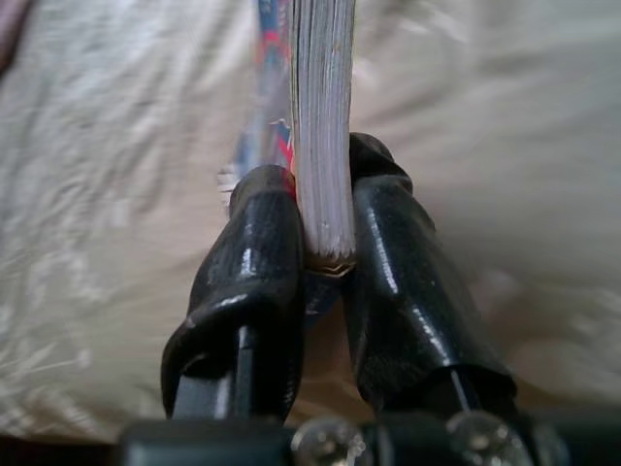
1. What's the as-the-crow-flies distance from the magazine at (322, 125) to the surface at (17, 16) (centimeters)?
104cm.
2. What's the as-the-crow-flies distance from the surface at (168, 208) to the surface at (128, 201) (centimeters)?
8cm.
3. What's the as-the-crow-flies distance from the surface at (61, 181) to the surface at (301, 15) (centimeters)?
57cm.
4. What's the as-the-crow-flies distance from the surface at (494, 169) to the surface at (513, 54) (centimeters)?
6cm.
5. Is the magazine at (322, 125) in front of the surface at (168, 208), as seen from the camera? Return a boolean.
True
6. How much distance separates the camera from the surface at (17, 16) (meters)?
0.81m.
